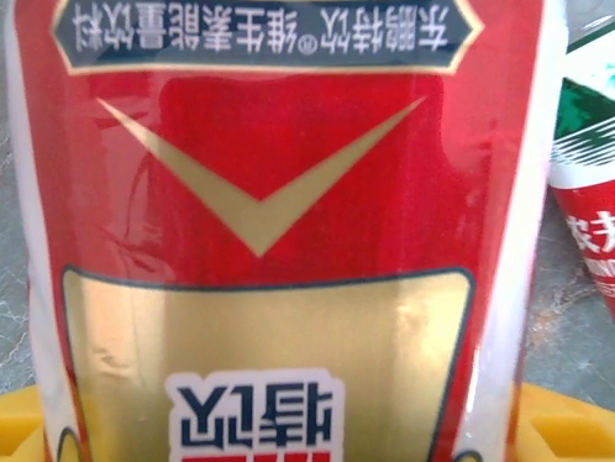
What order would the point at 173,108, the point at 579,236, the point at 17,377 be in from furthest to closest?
the point at 17,377, the point at 579,236, the point at 173,108

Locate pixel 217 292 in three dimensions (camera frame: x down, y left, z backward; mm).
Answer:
(7, 10, -55)

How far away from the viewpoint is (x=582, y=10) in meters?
0.194

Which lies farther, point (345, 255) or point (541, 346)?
point (541, 346)

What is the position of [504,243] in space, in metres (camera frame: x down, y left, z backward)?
(0.001, -0.023, -0.060)

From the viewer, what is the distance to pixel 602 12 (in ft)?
0.638

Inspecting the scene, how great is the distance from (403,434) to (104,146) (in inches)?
1.89

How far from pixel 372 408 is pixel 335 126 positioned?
1.29 inches

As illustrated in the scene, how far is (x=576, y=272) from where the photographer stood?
193mm

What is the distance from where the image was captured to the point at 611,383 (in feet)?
0.633

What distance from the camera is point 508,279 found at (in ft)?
0.198

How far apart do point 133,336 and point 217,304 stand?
1.0 cm

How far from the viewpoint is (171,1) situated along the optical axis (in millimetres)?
53

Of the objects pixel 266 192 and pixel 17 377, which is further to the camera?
pixel 17 377

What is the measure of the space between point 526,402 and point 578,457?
0.013 m

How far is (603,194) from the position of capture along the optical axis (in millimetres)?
142

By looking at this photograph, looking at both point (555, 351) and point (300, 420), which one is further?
point (555, 351)

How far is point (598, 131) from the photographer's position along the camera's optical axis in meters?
0.139

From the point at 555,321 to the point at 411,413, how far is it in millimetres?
158

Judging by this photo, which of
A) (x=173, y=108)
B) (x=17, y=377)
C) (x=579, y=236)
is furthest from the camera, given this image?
(x=17, y=377)

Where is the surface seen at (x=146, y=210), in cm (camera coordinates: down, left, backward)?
(-0.2, 1.8, -5.4)

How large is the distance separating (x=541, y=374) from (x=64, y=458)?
181 millimetres

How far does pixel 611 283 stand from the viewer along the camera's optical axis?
0.151 meters
